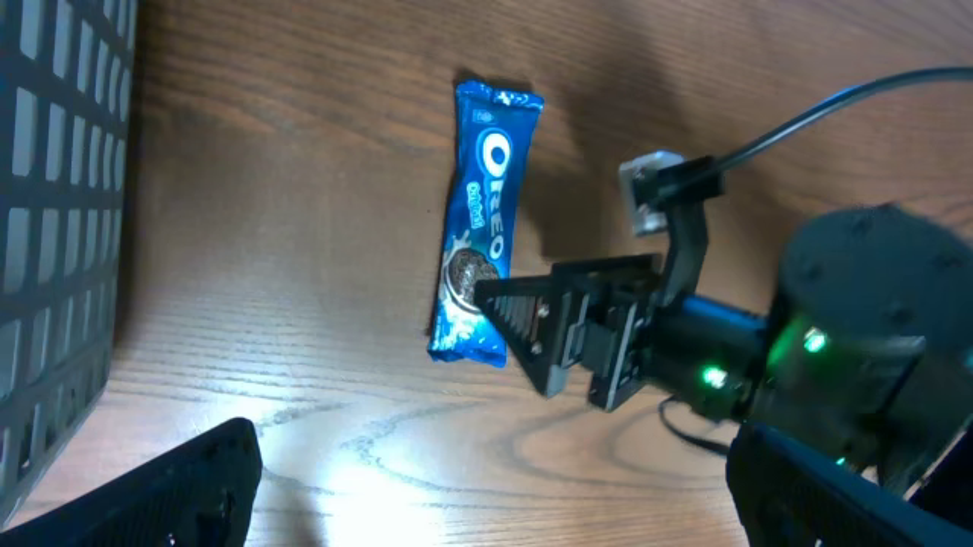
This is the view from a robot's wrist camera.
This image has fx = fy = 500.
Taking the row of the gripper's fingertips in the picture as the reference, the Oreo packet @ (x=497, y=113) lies above it.
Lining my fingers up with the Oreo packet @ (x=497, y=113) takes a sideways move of 0.5 centimetres right.
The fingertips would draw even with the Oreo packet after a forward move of 28.6 centimetres.
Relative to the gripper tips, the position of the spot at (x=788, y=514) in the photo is lower.
